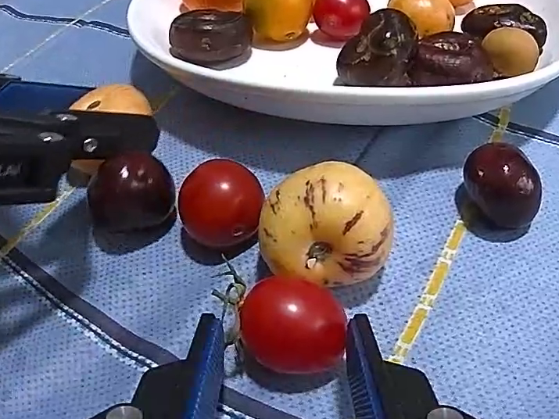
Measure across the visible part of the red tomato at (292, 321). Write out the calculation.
Actual size ≈ 2.4 cm
Endpoints: (286, 375), (297, 278)
Size in pixels = √((297 - 286)² + (375 - 278)²) = 98 px
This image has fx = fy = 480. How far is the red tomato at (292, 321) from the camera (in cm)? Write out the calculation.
Distance = focal length × actual size / size in pixels = 480 × 2.4 / 98 = 11.8 cm
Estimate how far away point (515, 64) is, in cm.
19.9
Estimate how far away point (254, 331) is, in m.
0.114
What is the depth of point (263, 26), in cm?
23.9
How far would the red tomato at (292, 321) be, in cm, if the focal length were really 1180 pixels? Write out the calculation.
Distance = focal length × actual size / size in pixels = 1180 × 2.4 / 98 = 28.9 cm
